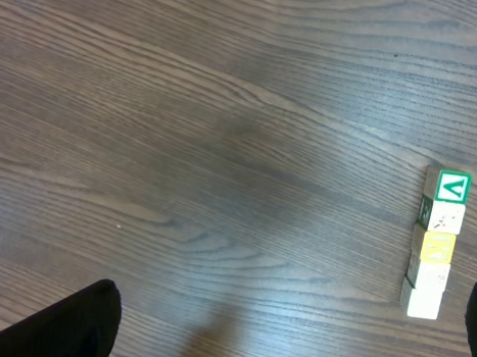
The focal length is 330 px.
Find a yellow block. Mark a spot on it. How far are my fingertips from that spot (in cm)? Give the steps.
Where the fingertips would meet: at (285, 299), depth ~ 9.5 cm
Yellow block: at (433, 244), depth ~ 31.6 cm
Ahead = object depth - fingertip depth = 31.6 - 9.5 = 22.1 cm
Right of the fingertips ~ 13.9 cm
Down from the fingertips ~ 2.6 cm
Straight-line distance = sqrt(ahead**2 + right**2 + down**2) = sqrt(22.1**2 + 13.9**2 + 2.6**2) = 26.2 cm
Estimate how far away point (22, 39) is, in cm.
32.6
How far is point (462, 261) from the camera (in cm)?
34.9
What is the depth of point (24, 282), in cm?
37.7
